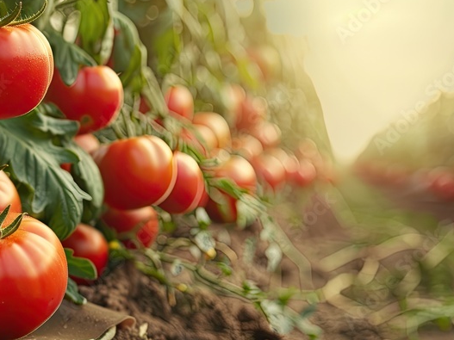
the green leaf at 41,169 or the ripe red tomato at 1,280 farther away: green leaf
